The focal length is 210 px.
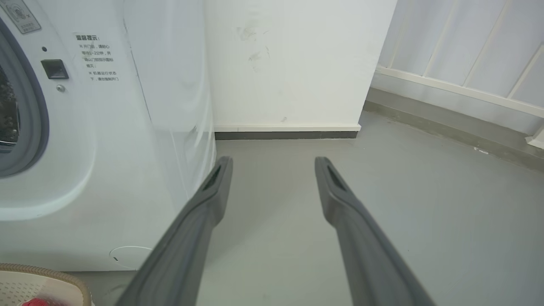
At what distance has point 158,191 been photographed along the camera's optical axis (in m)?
0.337

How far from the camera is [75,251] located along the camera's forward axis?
0.409 m

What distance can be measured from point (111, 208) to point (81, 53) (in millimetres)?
251

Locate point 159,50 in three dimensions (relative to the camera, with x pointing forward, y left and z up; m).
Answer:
(0.295, 0.160, 0.143)

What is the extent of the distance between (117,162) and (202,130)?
328mm

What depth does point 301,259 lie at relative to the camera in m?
0.556

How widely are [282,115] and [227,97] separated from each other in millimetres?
256

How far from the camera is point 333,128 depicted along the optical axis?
995mm

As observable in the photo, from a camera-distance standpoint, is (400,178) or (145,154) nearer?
(145,154)

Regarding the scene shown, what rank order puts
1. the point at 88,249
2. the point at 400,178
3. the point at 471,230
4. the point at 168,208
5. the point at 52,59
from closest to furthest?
1. the point at 52,59
2. the point at 168,208
3. the point at 88,249
4. the point at 471,230
5. the point at 400,178

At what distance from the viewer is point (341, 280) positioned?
501 millimetres

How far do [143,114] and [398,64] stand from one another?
1563 mm

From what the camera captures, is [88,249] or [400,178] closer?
[88,249]

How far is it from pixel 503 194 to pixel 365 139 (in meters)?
0.564

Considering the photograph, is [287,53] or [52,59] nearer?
[52,59]

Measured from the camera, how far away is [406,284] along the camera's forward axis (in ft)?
0.183

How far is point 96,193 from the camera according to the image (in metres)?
0.322

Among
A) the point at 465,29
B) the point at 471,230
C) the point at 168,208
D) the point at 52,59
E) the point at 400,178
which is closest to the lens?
the point at 52,59

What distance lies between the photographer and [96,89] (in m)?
0.233

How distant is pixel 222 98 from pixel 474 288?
3.313ft

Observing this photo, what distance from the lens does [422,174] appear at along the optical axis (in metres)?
0.856

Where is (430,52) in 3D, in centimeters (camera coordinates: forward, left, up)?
(122.8, -95.4, 59.0)

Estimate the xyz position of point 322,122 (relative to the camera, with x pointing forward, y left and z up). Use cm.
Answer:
(99.2, -24.3, 13.7)
